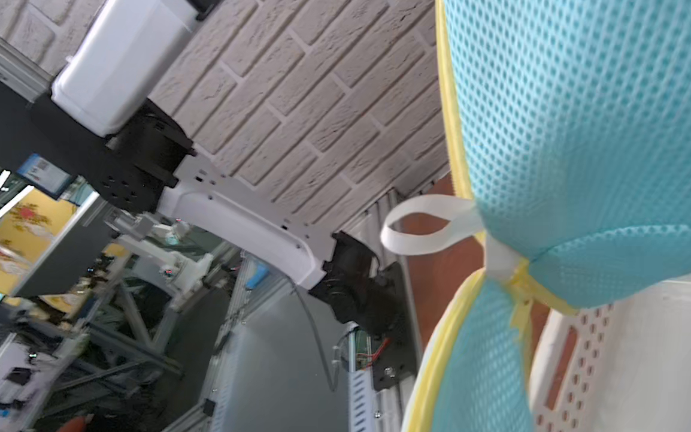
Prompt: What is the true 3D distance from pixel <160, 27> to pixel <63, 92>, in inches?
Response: I'd say 4.8in.

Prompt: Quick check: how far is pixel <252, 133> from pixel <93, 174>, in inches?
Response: Close to 13.8in.

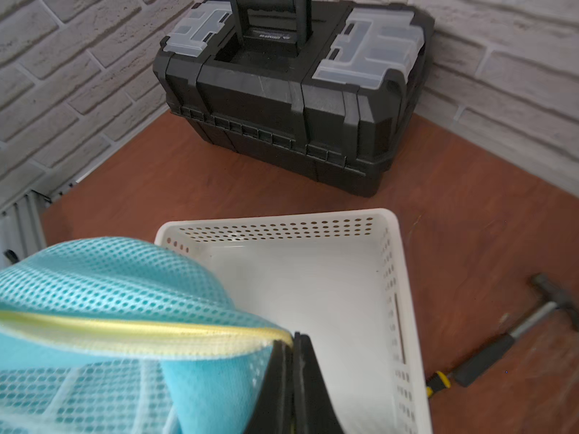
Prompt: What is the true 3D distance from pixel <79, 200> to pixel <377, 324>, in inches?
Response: I'd say 25.7in.

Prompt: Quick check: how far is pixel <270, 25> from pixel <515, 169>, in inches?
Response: Close to 16.3in.

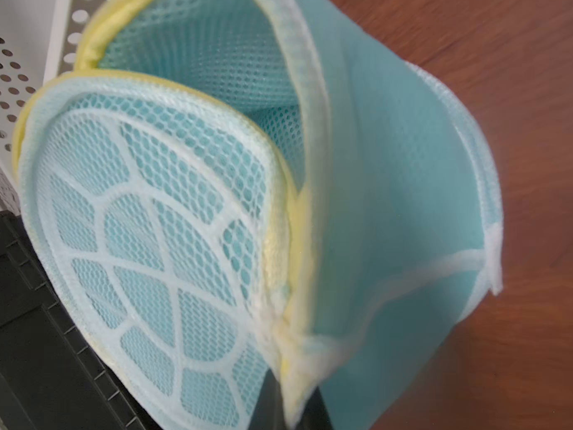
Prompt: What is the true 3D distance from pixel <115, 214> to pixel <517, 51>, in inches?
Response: I'd say 7.0in.

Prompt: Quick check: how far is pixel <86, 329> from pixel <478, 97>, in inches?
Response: Close to 9.5in.

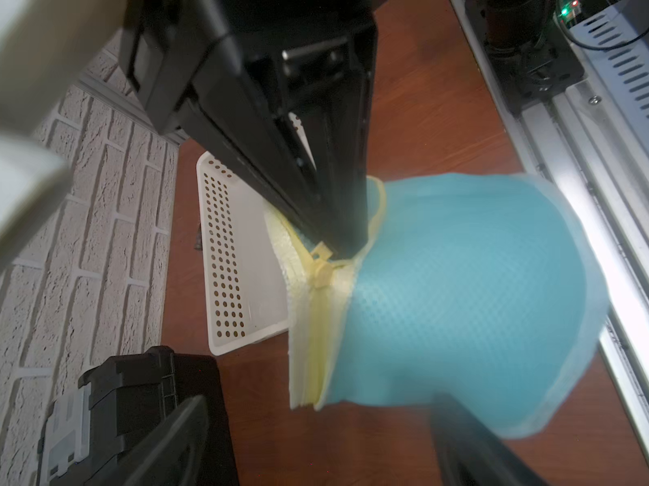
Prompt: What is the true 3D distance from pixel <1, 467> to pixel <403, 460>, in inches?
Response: I'd say 23.7in.

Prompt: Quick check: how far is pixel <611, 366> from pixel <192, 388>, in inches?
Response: Close to 19.8in.

